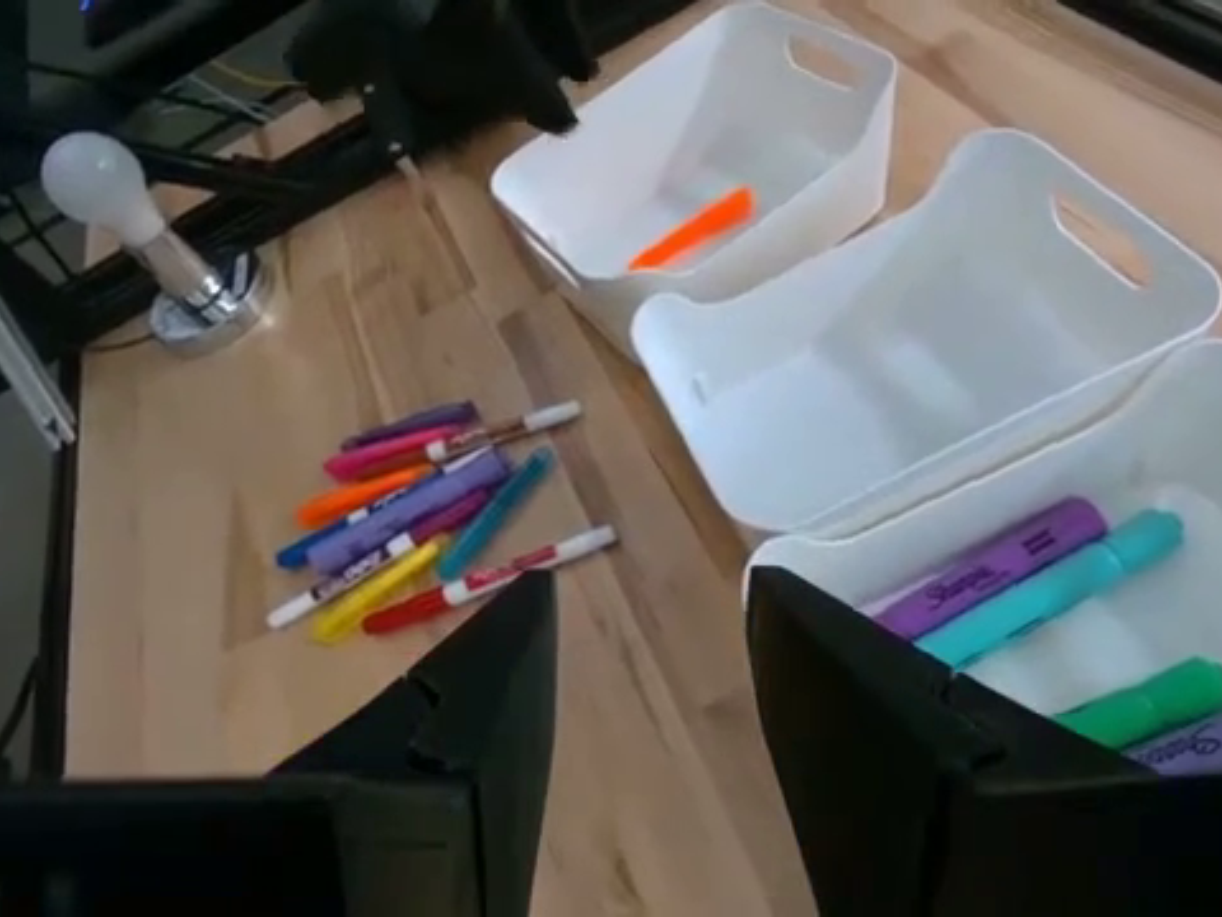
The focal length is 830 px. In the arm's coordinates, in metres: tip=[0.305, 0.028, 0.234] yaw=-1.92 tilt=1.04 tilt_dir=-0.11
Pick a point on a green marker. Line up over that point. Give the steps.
Green marker: pixel (1187, 691)
Spot straight below the gripper: (873, 888)
Error right in the picture ≈ 0.114 m
Error up in the picture ≈ 0.051 m
Picture right, in the arm's axes = (cos(yaw), sin(yaw)) = (cos(-1.92), sin(-1.92)) = (-0.342, -0.940)
Picture up, in the arm's axes = (-sin(yaw), cos(yaw)) = (0.940, -0.342)
Move = error right × picture right + error up × picture up = 0.114 × (-0.342, -0.940) + 0.051 × (0.940, -0.342) = (0.009, -0.125) m
Goal = tip + move = (0.305, 0.028) + (0.009, -0.125) = (0.314, -0.097) m
Distance to move = √(0.009² + (-0.125)²) = 0.125 m
Lined up already (within 0.02 m)? 0.125 ≥ 0.02, so no
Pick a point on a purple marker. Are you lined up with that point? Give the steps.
Purple marker: pixel (1034, 543)
Spot straight below the gripper: (873, 888)
Error right in the picture ≈ 0.084 m
Error up in the picture ≈ 0.112 m
Picture right, in the arm's axes = (cos(yaw), sin(yaw)) = (cos(-1.92), sin(-1.92)) = (-0.342, -0.940)
Picture up, in the arm's axes = (-sin(yaw), cos(yaw)) = (0.940, -0.342)
Move = error right × picture right + error up × picture up = 0.084 × (-0.342, -0.940) + 0.112 × (0.940, -0.342) = (0.077, -0.117) m
Goal = tip + move = (0.305, 0.028) + (0.077, -0.117) = (0.382, -0.089) m
Distance to move = √(0.077² + (-0.117)²) = 0.140 m
Lined up (within 0.02 m)? 0.140 ≥ 0.02, so no
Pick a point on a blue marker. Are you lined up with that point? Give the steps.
Blue marker: pixel (512, 492)
Spot straight below the gripper: (873, 888)
Error right in the picture ≈ -0.144 m
Error up in the picture ≈ 0.192 m
Picture right, in the arm's axes = (cos(yaw), sin(yaw)) = (cos(-1.92), sin(-1.92)) = (-0.342, -0.940)
Picture up, in the arm's axes = (-sin(yaw), cos(yaw)) = (0.940, -0.342)
Move = error right × picture right + error up × picture up = -0.144 × (-0.342, -0.940) + 0.192 × (0.940, -0.342) = (0.230, 0.070) m
Goal = tip + move = (0.305, 0.028) + (0.230, 0.070) = (0.535, 0.098) m
Distance to move = √(0.230² + 0.070²) = 0.240 m
Lined up (within 0.02 m)? 0.240 ≥ 0.02, so no
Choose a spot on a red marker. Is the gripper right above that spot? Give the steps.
Red marker: pixel (423, 607)
Spot straight below the gripper: (873, 888)
Error right in the picture ≈ -0.189 m
Error up in the picture ≈ 0.133 m
Picture right, in the arm's axes = (cos(yaw), sin(yaw)) = (cos(-1.92), sin(-1.92)) = (-0.342, -0.940)
Picture up, in the arm's axes = (-sin(yaw), cos(yaw)) = (0.940, -0.342)
Move = error right × picture right + error up × picture up = -0.189 × (-0.342, -0.940) + 0.133 × (0.940, -0.342) = (0.190, 0.132) m
Goal = tip + move = (0.305, 0.028) + (0.190, 0.132) = (0.495, 0.160) m
Distance to move = √(0.190² + 0.132²) = 0.231 m
Lined up (within 0.02 m)? 0.231 ≥ 0.02, so no
